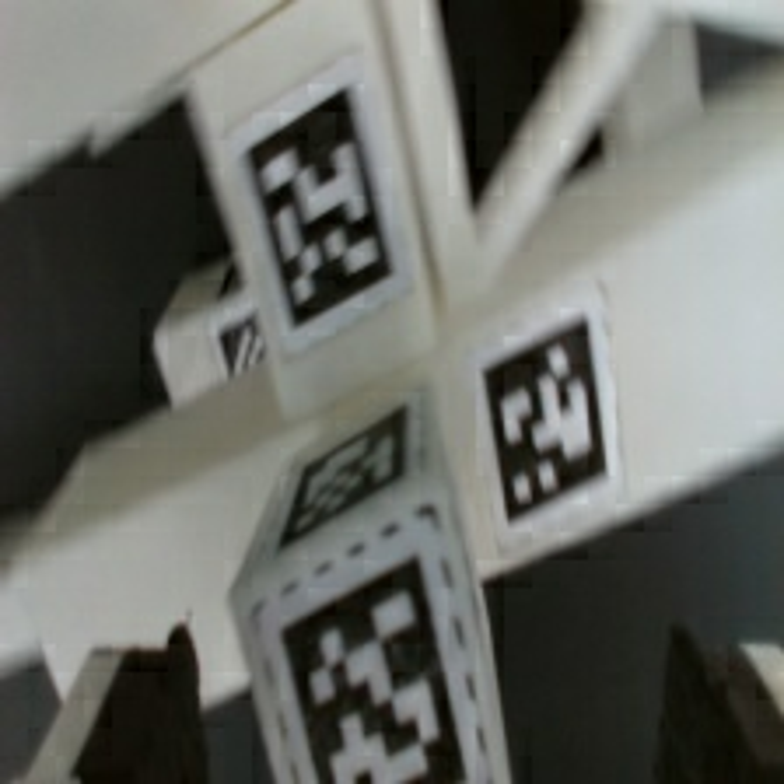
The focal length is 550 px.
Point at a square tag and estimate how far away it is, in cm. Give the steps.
Pixel: (313, 159)
Edges: (261, 217), (388, 189)
Size in the image = sqrt((388 - 261)^2 + (217 - 189)^2) = 130 px
True size ≈ 2.2 cm
Distance from the camera = focal length * true size / size in the image = 550 * 2.2 / 130 = 9.3 cm
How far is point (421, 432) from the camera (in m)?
0.083
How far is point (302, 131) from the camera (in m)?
0.092
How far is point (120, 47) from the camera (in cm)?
8.8
